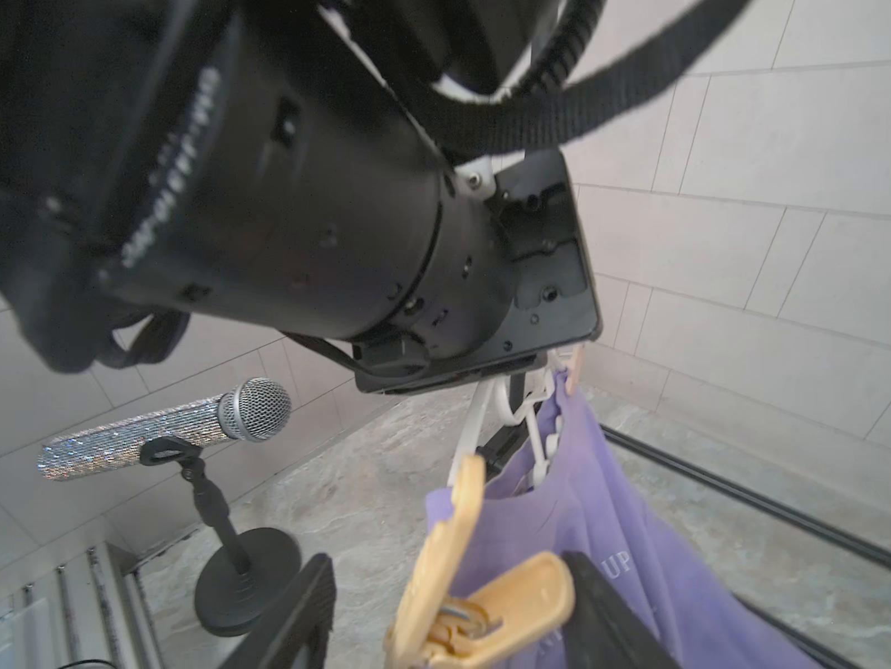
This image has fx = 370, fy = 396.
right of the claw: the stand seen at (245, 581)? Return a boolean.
False
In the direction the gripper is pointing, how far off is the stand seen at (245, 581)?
Roughly 21.2 centimetres.
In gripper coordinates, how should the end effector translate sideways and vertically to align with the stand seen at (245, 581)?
Left: 23.1 centimetres; down: 32.2 centimetres.
